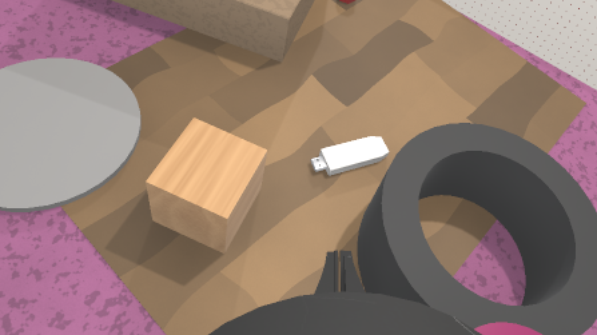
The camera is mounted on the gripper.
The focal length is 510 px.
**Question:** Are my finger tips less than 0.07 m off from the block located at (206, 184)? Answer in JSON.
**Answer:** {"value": false}

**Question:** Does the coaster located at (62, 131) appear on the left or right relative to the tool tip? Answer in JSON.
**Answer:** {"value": "left"}

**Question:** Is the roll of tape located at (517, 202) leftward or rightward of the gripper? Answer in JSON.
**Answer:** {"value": "right"}

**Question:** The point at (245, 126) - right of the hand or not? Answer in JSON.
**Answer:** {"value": false}

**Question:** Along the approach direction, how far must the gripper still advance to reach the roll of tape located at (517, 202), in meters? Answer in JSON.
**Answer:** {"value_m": 0.105}

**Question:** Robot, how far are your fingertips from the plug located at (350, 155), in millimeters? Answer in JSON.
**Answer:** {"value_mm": 126}

